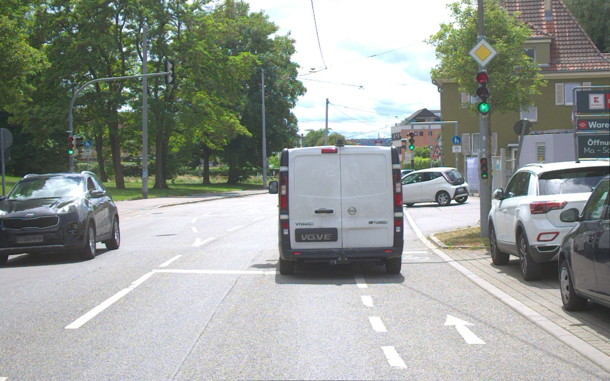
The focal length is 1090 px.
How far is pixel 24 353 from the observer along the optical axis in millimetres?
9154

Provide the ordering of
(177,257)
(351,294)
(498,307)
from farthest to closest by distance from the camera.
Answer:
(177,257) → (351,294) → (498,307)

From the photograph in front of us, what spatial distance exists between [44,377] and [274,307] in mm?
4755

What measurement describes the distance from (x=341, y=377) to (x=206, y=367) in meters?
1.12

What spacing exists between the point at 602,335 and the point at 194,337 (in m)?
3.74

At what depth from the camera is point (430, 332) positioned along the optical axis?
10.6 m

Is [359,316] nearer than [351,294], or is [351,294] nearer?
[359,316]

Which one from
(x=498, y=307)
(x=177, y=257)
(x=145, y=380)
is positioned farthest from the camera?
(x=177, y=257)

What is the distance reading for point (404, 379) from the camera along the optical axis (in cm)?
824

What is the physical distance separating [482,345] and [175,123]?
213 ft

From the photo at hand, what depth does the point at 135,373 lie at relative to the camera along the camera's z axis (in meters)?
8.36

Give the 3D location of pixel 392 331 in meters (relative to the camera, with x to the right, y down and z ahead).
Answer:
(0.87, 1.40, 10.58)

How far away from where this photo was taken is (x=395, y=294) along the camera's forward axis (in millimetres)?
13578

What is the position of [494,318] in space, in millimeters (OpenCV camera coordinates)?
(2033, 1386, 11535)

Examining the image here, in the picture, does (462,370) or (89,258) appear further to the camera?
(89,258)

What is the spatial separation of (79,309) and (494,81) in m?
11.1

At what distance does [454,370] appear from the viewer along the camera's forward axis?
8.51 meters

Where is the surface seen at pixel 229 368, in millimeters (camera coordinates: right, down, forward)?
(-579, 1415, 8525)

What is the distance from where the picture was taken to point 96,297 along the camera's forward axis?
13.3 metres

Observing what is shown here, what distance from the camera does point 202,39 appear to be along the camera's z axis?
72.7 metres

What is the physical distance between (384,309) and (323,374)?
4044mm

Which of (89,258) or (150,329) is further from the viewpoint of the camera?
(89,258)

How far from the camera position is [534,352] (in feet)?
30.6
